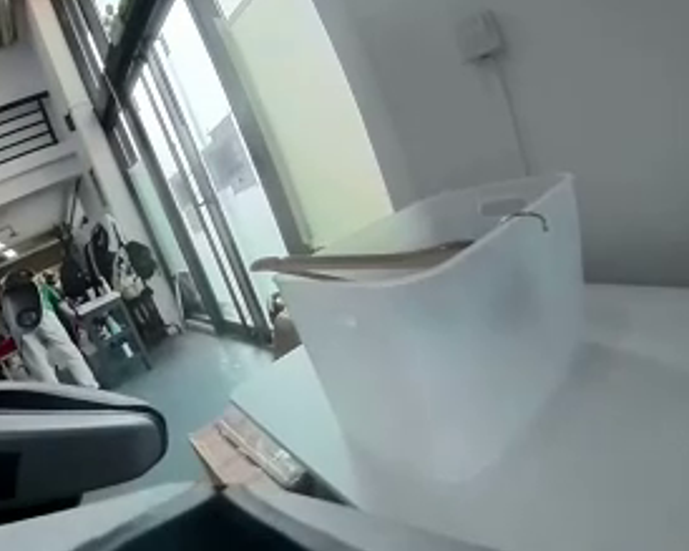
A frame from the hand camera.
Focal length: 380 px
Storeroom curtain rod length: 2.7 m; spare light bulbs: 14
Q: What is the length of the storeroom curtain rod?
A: 2.7 m
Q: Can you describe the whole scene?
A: The view is tilted, with a white plastic bin on a white tabletop beside a plain wall and a brown hanger-like object in the bin. Behind it are tall glass doors or windows letting in daylight, and a grey floor. Bags and other items are gathered on the left, and dark parts of what is probably the gripper show at the lower left edge.
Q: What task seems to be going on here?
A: It seems a hanger is being put into or taken out of a bin.
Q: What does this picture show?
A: A white, translucent plastic bin on a white table, with what looks like a wooden clothes hanger resting in it and its metal hook over the rim.
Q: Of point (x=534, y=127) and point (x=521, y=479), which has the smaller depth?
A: point (x=521, y=479)
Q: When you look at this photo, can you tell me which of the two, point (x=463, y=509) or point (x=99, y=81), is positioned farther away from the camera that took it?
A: point (x=99, y=81)
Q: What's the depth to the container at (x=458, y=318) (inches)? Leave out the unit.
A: 13.4
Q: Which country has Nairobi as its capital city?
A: Kenya
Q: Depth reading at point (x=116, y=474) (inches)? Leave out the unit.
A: 4.4
